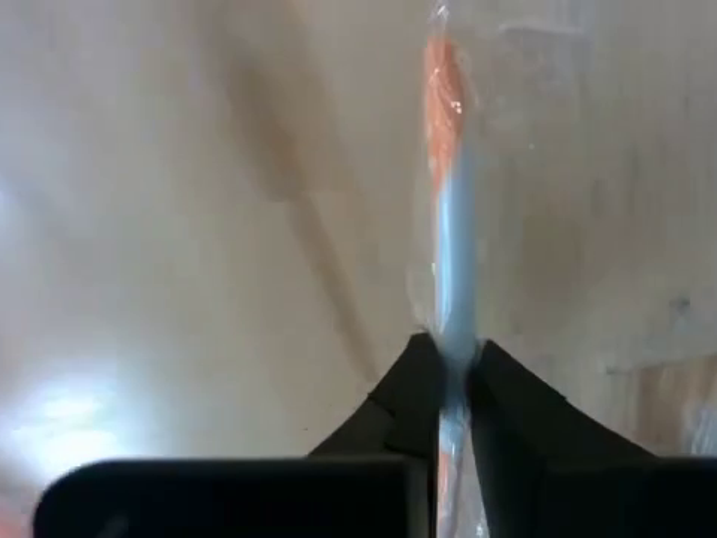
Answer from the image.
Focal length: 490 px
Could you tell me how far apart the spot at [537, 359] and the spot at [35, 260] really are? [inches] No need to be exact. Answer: The straight-line distance between the spot at [537, 359] and the spot at [35, 260] is 5in.
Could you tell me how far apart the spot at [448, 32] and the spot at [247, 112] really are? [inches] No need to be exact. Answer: The straight-line distance between the spot at [448, 32] and the spot at [247, 112] is 2in.
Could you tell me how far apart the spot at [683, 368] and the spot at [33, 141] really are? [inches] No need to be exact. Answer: The straight-line distance between the spot at [683, 368] and the spot at [33, 141] is 7in.
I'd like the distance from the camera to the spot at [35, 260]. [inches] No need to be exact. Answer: The distance from the camera to the spot at [35, 260] is 5in.
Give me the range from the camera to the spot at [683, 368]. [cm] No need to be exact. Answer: In camera coordinates, the spot at [683, 368] has a depth of 11cm.
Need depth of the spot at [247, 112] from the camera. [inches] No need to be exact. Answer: The camera is separated from the spot at [247, 112] by 4in.
